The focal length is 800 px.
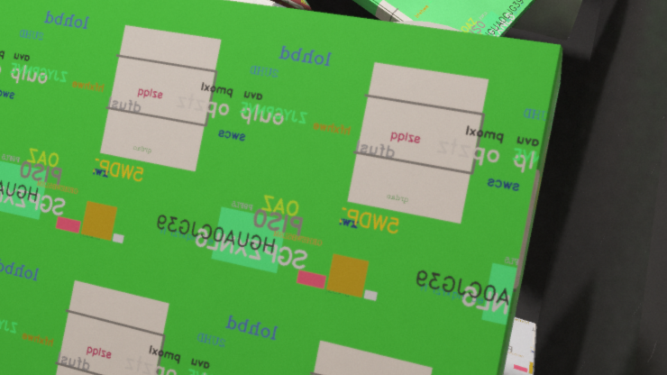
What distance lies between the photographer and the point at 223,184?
0.257m

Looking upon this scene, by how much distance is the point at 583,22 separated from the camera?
0.686 meters

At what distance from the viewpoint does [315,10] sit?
68.0 centimetres

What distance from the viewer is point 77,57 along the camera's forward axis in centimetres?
27.4

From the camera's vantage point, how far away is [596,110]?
1.840ft

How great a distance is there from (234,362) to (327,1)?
1.589ft

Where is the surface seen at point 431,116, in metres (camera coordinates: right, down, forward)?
(0.029, -0.021, 0.241)

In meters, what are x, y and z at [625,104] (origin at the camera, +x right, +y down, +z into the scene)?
(0.170, -0.049, 0.468)

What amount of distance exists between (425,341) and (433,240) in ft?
0.098

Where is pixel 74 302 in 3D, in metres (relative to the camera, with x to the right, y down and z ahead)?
(-0.086, 0.038, 0.268)

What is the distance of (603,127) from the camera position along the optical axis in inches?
20.24

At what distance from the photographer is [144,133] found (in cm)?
26.5

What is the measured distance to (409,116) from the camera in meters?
0.243

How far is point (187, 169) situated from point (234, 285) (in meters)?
0.041

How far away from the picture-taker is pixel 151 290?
261 millimetres
